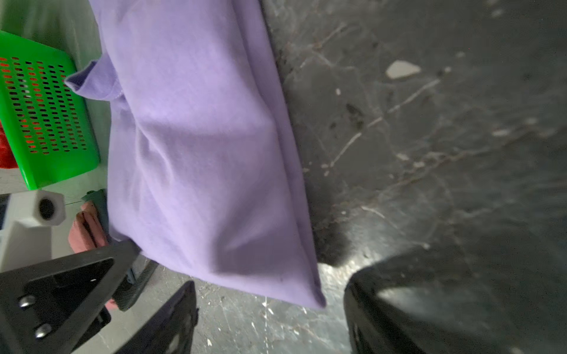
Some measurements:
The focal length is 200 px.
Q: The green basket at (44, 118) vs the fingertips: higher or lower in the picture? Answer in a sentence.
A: In the picture, the green basket at (44, 118) appears higher than the fingertips.
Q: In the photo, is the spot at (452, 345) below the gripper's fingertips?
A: Yes.
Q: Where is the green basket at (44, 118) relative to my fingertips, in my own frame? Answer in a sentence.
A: My fingers reach the green basket once I move 0.354 meters to the left, 0.024 meters up and 0.262 meters forward.
